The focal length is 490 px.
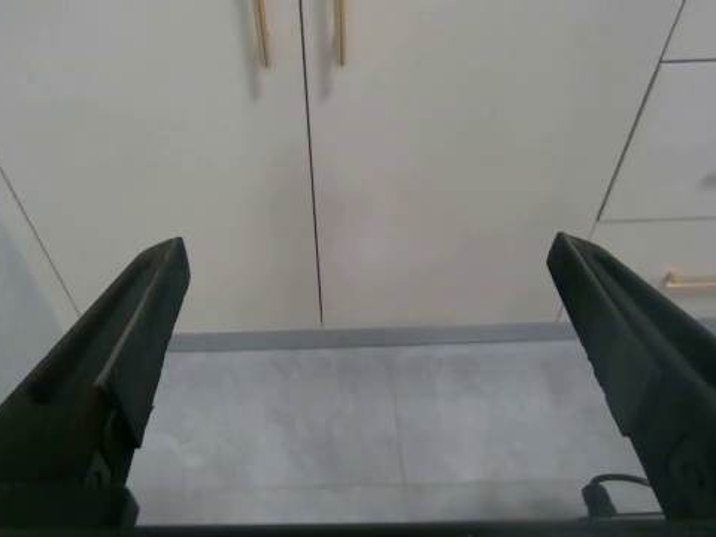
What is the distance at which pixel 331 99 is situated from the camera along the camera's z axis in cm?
51.4

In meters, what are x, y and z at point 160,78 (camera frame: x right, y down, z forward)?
(-0.204, -0.196, 0.493)

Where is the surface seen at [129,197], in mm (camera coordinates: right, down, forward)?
(-281, -87, 584)

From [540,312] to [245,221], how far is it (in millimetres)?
460

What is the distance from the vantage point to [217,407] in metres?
0.81

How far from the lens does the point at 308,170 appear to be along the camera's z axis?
1.866 feet

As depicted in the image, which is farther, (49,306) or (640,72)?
(49,306)

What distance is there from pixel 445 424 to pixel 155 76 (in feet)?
2.15

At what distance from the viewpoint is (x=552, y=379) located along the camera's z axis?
2.798 ft

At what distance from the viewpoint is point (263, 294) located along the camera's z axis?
0.71 metres

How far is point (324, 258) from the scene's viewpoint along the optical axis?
65.8 centimetres

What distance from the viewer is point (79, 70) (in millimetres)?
485

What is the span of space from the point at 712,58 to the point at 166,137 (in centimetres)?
57.5

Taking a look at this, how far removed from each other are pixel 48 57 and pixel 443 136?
418mm

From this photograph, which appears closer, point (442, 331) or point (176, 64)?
point (176, 64)

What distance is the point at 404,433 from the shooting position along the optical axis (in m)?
0.80

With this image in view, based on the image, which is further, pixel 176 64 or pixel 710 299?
pixel 710 299
